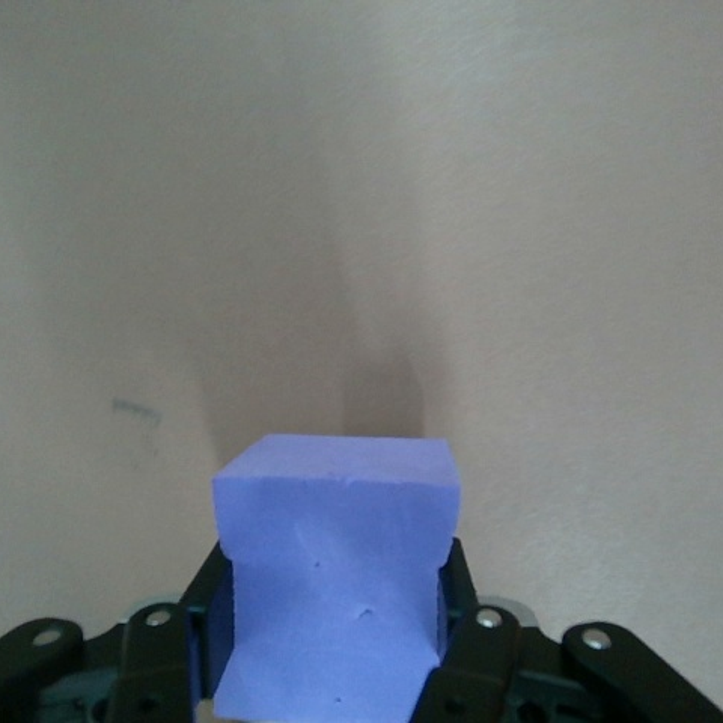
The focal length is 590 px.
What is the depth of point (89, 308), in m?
0.219
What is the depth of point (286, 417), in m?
0.217
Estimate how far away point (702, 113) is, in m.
0.198
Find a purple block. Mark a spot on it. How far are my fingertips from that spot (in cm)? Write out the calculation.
Where the fingertips would meet: pixel (338, 588), depth ≈ 16.4 cm
Purple block: pixel (335, 526), depth ≈ 13.4 cm
Forward = object depth − fingertip depth = 13.4 − 16.4 = -3.0 cm
Right of the fingertips ≈ 0.1 cm
Down from the fingertips ≈ -2.6 cm
Total distance = √(forward² + right² + down²) = √((-3.0)² + 0.1² + (-2.6)²) = 4.0 cm
